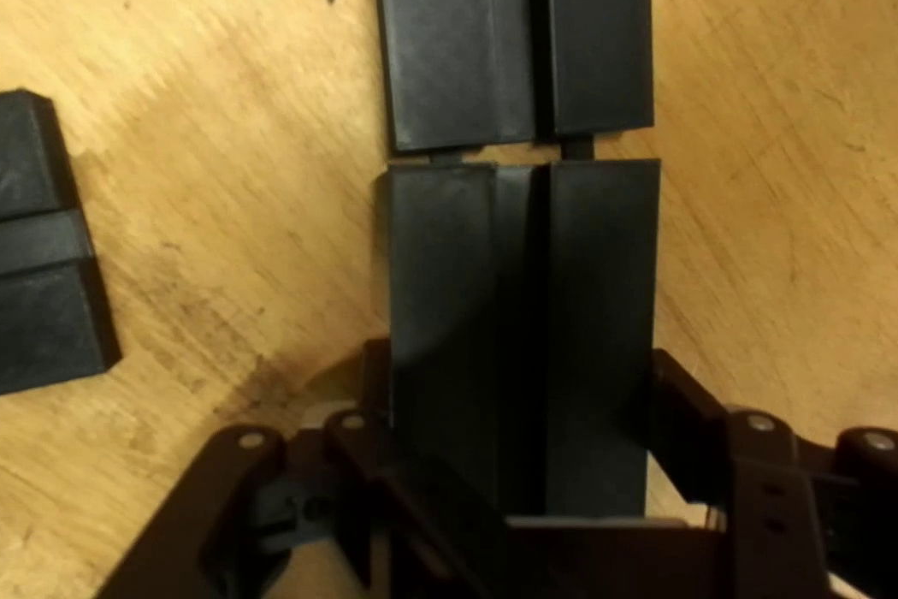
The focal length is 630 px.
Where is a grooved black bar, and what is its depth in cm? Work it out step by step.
Pixel: (605, 193)
Endpoints: (548, 335), (651, 339)
Size in pixels = √((651 − 548)² + (339 − 335)²) = 103 px
Physical size ≈ 2.5 cm
Depth = focal length × physical size / size in pixels = 630 × 2.5 / 103 = 15.3 cm
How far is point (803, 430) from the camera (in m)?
0.191
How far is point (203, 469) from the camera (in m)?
0.106
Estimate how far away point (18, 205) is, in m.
0.134
